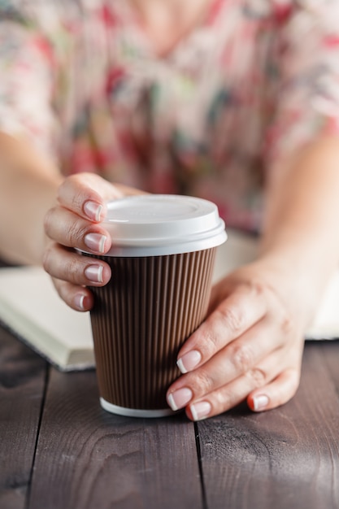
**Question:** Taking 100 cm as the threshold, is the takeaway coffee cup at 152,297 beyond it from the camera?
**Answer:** nope

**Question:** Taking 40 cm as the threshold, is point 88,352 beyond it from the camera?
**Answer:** yep

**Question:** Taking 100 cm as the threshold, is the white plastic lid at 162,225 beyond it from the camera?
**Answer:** nope

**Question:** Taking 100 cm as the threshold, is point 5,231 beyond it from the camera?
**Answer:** nope

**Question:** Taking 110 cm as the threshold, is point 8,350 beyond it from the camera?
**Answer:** nope

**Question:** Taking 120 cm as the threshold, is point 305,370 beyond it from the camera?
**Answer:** nope

